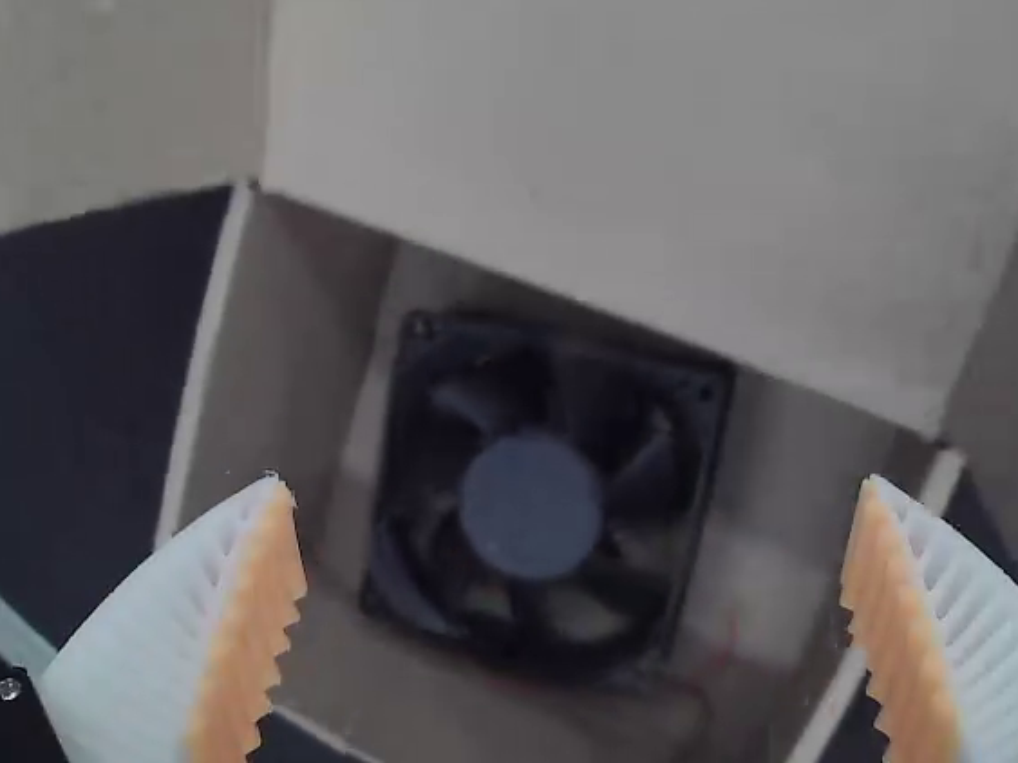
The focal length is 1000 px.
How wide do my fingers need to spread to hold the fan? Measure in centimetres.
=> 9.2
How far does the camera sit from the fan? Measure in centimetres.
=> 27.3
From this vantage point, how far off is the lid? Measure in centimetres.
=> 17.9
